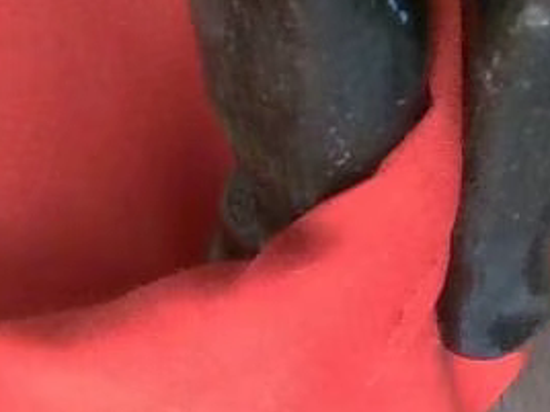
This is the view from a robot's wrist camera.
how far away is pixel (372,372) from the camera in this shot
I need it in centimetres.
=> about 7.3cm
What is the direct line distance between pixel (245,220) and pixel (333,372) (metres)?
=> about 0.016m
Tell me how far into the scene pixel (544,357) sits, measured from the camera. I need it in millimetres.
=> about 279mm
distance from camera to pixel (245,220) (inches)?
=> about 2.9in
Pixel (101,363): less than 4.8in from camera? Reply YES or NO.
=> YES
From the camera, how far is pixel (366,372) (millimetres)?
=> about 72mm
